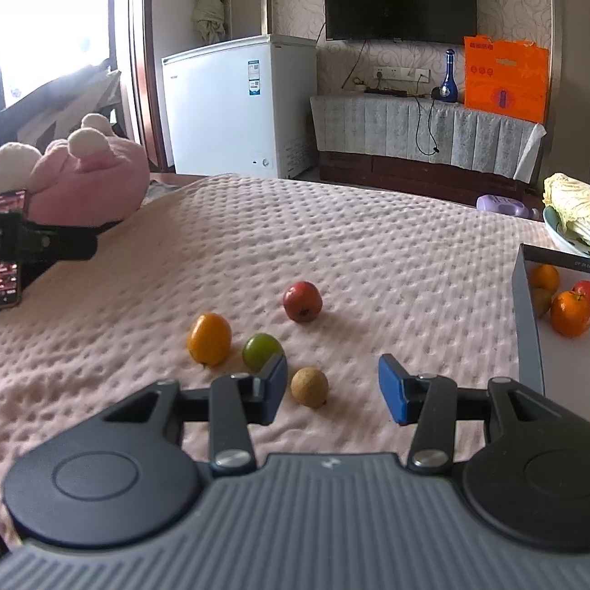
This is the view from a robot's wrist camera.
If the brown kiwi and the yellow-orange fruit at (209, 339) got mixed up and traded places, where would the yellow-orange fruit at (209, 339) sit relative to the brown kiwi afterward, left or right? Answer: Right
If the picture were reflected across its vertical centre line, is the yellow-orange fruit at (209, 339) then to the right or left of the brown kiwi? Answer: Right
